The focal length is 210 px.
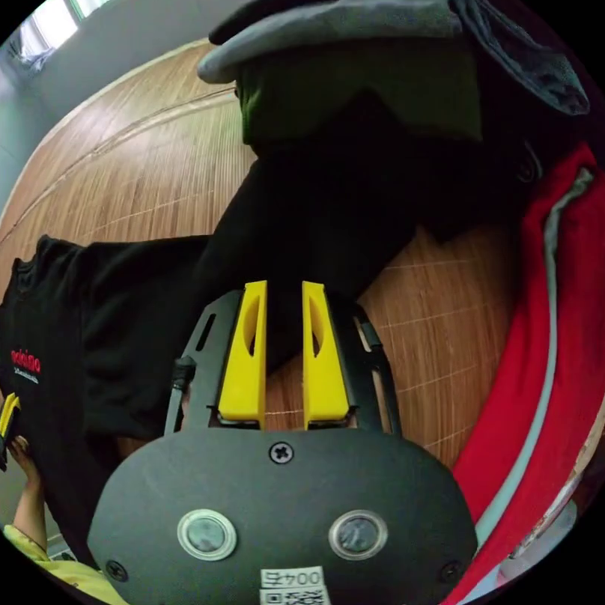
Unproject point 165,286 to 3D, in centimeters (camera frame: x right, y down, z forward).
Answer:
(-14.1, -1.6, 18.8)

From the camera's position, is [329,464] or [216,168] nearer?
[329,464]

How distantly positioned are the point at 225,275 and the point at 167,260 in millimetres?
78

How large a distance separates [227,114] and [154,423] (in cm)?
43.1

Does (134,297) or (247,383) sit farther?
(134,297)

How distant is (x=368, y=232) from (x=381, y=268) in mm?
38

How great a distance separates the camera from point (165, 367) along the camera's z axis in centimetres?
17.3

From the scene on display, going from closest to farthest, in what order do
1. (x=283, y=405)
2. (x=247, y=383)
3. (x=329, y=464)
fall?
(x=329, y=464)
(x=247, y=383)
(x=283, y=405)

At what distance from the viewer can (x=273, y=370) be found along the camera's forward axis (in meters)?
0.176

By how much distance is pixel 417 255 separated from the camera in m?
0.201

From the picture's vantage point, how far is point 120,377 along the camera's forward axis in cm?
16.7

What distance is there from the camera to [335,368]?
0.076m

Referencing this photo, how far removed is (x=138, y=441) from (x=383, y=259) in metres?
0.331

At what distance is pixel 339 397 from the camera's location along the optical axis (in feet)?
0.220

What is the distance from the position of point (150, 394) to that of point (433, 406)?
0.923 ft

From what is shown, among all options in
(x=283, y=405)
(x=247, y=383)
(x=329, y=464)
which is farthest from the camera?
(x=283, y=405)

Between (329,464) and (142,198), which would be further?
(142,198)

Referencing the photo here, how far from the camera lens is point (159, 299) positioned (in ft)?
0.608

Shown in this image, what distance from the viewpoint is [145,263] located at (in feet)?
0.612

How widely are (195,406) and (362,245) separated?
18.6cm

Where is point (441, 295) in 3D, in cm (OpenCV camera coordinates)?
(14.5, -0.6, 19.4)

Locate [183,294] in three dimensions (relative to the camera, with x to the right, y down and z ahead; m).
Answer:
(-0.116, -0.007, 0.185)

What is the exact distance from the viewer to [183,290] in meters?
0.186
